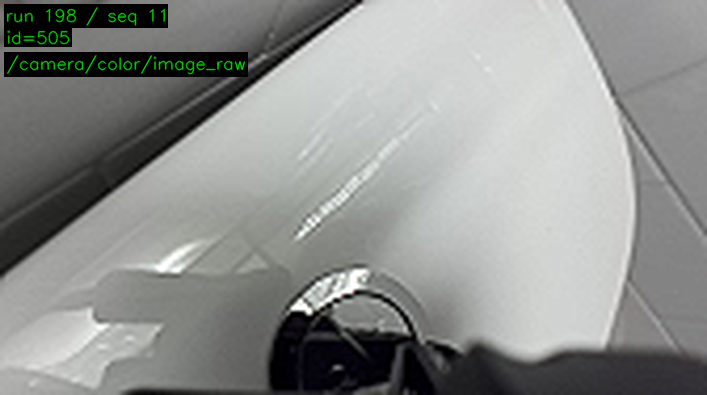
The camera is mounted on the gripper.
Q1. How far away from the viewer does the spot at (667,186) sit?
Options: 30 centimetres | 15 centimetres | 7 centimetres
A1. 30 centimetres

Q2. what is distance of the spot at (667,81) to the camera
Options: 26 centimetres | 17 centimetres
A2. 26 centimetres

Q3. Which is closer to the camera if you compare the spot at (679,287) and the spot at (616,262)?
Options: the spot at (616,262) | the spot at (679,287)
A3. the spot at (616,262)

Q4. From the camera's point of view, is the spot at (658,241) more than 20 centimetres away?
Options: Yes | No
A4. Yes

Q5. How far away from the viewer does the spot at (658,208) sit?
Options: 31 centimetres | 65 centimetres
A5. 31 centimetres

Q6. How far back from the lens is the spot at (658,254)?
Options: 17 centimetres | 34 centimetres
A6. 34 centimetres

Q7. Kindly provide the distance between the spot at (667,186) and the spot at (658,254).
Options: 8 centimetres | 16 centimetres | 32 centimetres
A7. 8 centimetres

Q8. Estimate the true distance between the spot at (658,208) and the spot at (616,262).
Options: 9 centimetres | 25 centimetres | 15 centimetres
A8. 15 centimetres

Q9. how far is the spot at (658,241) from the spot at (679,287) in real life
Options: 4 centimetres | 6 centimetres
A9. 6 centimetres

